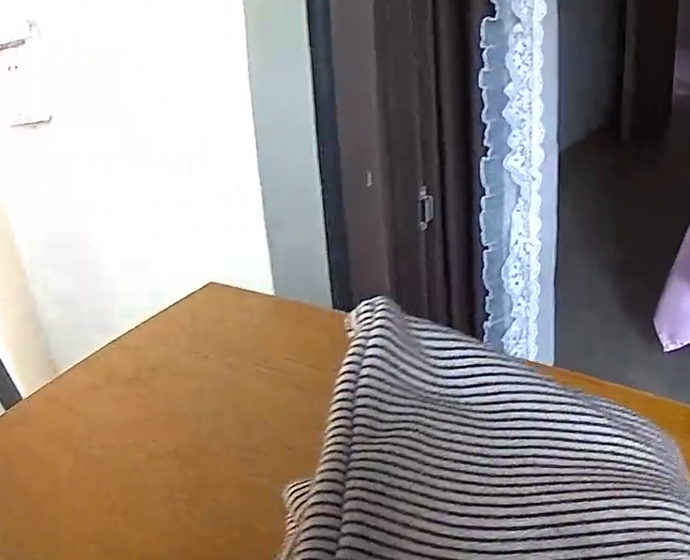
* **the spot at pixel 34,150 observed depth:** 30.0 in.
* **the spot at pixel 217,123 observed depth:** 23.4 in.
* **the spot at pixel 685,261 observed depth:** 43.8 in.
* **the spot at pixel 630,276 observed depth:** 61.8 in.
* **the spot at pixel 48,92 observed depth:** 27.8 in.
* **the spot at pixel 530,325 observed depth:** 35.7 in.
